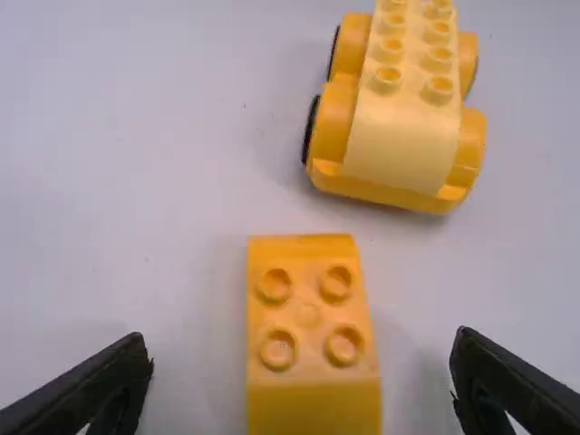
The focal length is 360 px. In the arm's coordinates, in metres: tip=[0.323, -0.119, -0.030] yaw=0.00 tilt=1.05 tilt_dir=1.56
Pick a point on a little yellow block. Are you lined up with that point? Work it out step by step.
Little yellow block: pixel (313, 336)
Going straight down, the gripper lands at: (299, 349)
Gap right in the image ≈ 0.003 m
Gap up in the image ≈ 0.000 m
Image right, in the arm's axes = (cos(yaw), sin(yaw)) = (cos(0.00), sin(0.00)) = (1.000, 0.000)
Image up, in the arm's axes = (-sin(yaw), cos(yaw)) = (0.000, 1.000)
Move = gap right · image right + gap up · image up = 0.003 · (1.000, 0.000) + 0.000 · (0.000, 1.000) = (0.003, 0.000) m
Target = tip + move = (0.323, -0.119) + (0.003, 0.000) = (0.326, -0.119) m
Length of the move = √(0.003² + 0.000²) = 0.003 m
Lined up (within 0.02 m)? 0.003 < 0.02, so yes
